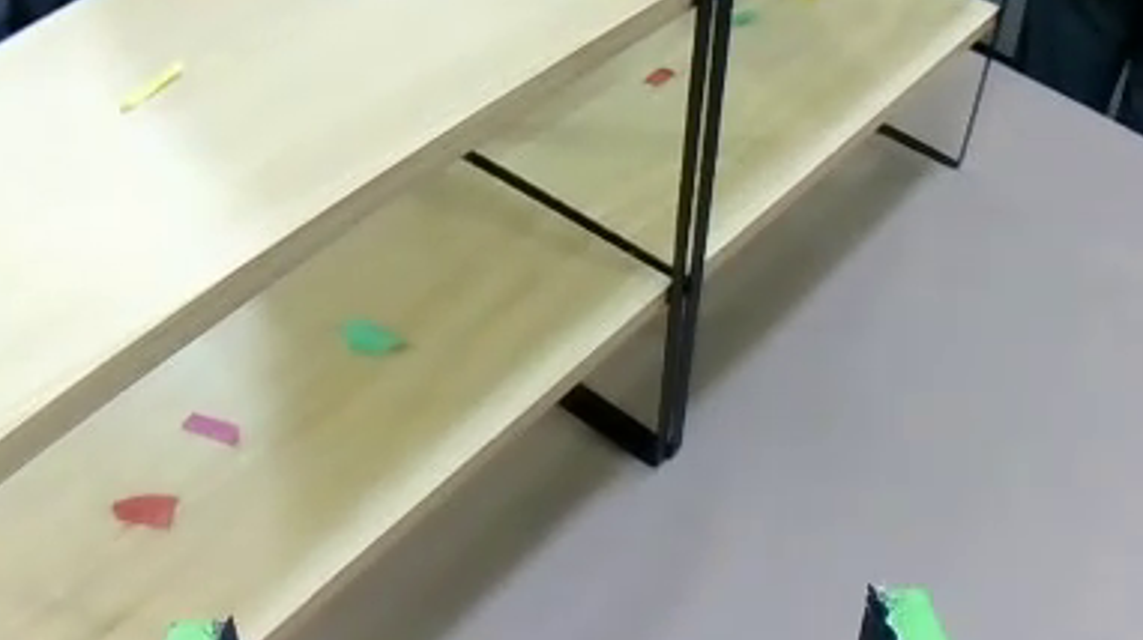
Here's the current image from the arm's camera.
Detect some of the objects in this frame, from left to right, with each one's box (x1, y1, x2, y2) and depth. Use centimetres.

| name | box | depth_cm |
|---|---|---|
| red paper scrap | [111, 493, 180, 529] | 46.7 |
| green paper scrap | [341, 320, 407, 356] | 53.7 |

